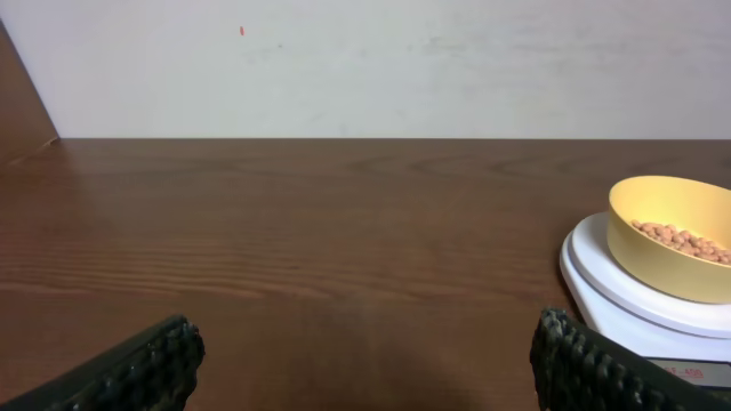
In the left-right direction, how far is the pale yellow bowl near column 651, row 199 from the fingers? right 25.2 centimetres
In the left-right direction, how far is the white scale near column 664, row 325 from the fingers? right 21.0 centimetres
What's the remaining forward stroke to the white scale? 12.6 centimetres
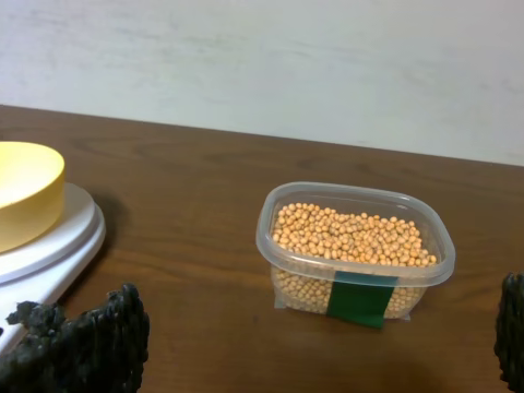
In the left-right direction, how far is the white scale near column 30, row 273 from the fingers? left 21.7 centimetres
In the left-right direction, how far is the pale yellow bowl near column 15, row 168 from the fingers? left 27.1 centimetres
What's the remaining forward stroke to the pale yellow bowl? 22.3 centimetres
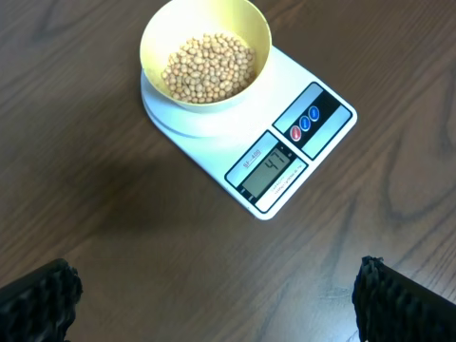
In the left-right direction, how far is the pale yellow bowl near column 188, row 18 from the fingers? left 3.0 centimetres
In the left-right direction, how far is the white scale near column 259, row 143 from the fingers? right 4.2 centimetres
What's the remaining forward stroke to the pale yellow bowl? 27.3 centimetres
